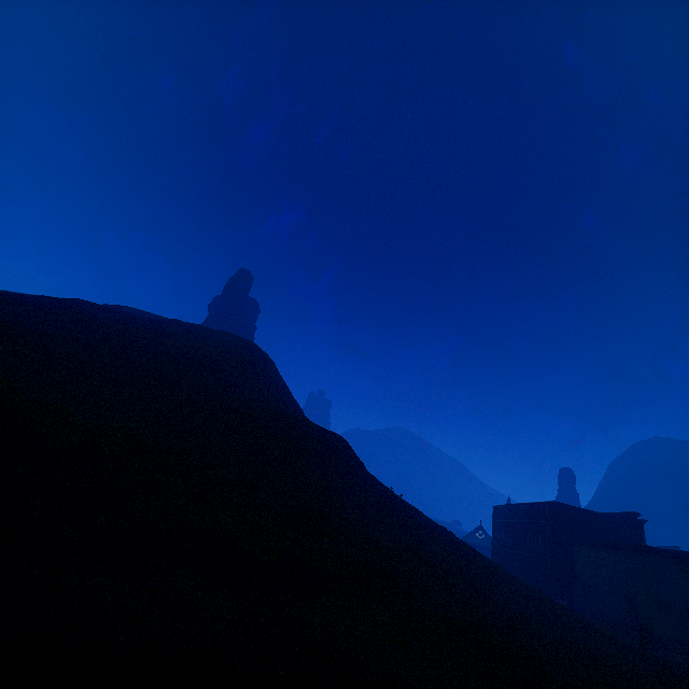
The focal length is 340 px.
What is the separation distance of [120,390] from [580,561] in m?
49.7

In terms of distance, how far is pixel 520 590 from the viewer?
28.4m

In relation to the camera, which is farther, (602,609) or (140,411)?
(602,609)

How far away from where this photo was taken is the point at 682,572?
31.4m

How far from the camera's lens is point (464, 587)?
2373 centimetres

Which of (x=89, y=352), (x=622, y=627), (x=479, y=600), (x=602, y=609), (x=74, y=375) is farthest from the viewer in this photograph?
(x=602, y=609)

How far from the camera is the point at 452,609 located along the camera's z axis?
709 inches

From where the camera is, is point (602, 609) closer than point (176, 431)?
No

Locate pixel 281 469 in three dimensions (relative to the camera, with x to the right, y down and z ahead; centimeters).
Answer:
(-398, 792, 2177)

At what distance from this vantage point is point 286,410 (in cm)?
3428

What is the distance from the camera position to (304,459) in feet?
80.4

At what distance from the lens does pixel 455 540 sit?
110 ft

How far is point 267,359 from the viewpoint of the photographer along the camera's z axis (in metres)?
47.5

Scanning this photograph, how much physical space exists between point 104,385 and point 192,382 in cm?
673

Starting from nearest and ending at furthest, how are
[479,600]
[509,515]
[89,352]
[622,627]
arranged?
[479,600]
[89,352]
[622,627]
[509,515]

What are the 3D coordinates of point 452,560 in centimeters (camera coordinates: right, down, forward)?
(846, 1688, 2694)

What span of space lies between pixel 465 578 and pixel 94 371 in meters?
29.7

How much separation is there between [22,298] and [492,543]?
2687 inches

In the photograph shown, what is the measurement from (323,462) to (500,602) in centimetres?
1604

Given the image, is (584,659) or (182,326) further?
(182,326)

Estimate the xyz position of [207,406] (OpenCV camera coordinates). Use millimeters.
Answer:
(-10154, 4579, 25484)

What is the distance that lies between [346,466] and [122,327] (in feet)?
83.3

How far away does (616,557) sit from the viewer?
34.5 metres
